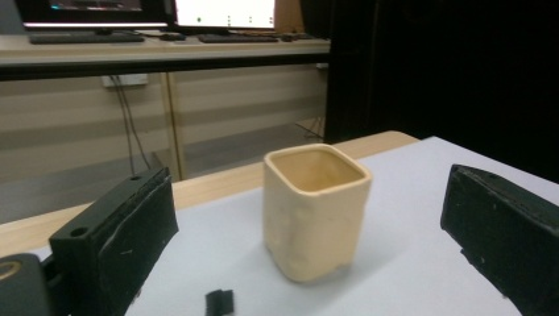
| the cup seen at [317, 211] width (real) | 9 cm |
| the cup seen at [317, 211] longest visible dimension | 13 cm |
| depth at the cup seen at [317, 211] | 23 cm |
